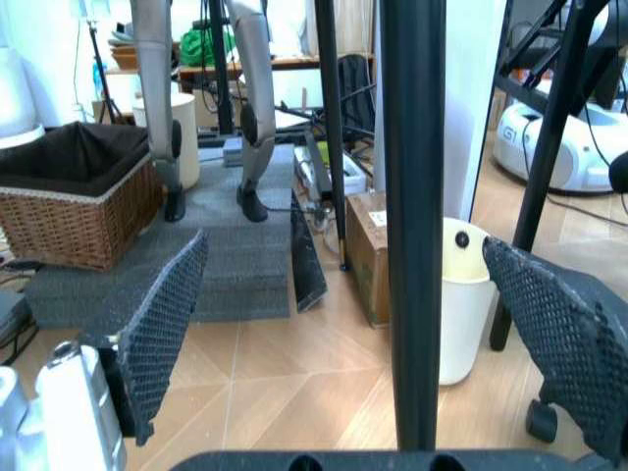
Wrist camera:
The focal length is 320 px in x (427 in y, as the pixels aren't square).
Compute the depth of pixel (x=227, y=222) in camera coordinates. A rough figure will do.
I'd say 115 cm.

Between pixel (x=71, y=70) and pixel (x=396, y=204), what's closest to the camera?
Looks like pixel (x=396, y=204).

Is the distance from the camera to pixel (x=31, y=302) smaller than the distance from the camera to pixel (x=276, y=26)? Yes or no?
Yes

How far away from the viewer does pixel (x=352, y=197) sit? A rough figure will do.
Approximately 105 cm.

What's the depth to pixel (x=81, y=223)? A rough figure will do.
Looks like 88 cm.

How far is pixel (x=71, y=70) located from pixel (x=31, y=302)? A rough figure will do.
It comes to 194 cm.

